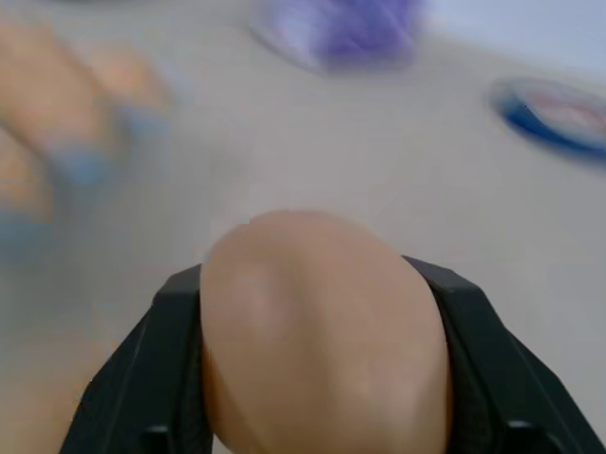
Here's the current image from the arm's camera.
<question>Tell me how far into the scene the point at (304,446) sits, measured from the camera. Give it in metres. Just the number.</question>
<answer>0.060</answer>
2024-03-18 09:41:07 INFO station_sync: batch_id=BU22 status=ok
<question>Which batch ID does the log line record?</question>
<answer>BU22</answer>
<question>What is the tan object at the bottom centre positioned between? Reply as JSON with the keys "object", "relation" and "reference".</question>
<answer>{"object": "tan object", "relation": "between", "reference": "black gripper fingers"}</answer>
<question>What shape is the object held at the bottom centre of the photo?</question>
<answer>It is rounded, like an oval.</answer>
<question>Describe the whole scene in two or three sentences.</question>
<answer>A smooth tan, egg-like object sits between two black gripper fingers above a pale grey surface. In the blurry background there is a purple item at the top, a round blue-rimmed item at the right, and tan shapes with light blue tips at the upper left.</answer>
